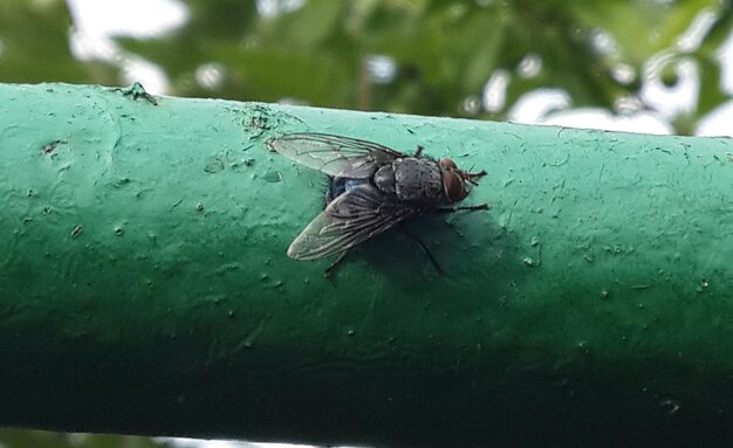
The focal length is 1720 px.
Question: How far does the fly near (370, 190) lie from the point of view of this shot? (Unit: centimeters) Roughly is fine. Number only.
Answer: 11

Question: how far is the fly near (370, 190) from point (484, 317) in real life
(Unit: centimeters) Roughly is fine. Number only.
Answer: 2

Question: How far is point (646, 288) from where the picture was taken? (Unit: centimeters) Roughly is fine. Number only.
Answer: 9

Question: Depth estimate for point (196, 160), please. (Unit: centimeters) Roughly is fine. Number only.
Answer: 9

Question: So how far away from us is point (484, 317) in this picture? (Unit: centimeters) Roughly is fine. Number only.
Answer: 9

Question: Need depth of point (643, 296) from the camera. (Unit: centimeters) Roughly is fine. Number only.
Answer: 9

